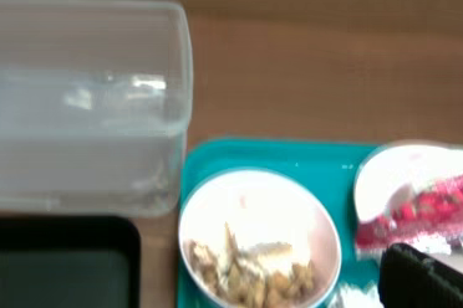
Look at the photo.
Compute the distance along the gripper's forward axis from the finger tips to the bowl at column 250, row 199. Use centimetres. Digits only. -> 21.1
How far left or right of the fingertips is the bowl at column 250, row 199? Use centimetres. Digits only. Use signs: + is right. -> +5.3
Which way must you shift to be aligned with the teal tray at column 319, row 163: left or right? -> right
How far does the arm still need to advance before the fingertips are even with the teal tray at column 319, row 163? Use centimetres. Digits only. -> 28.2
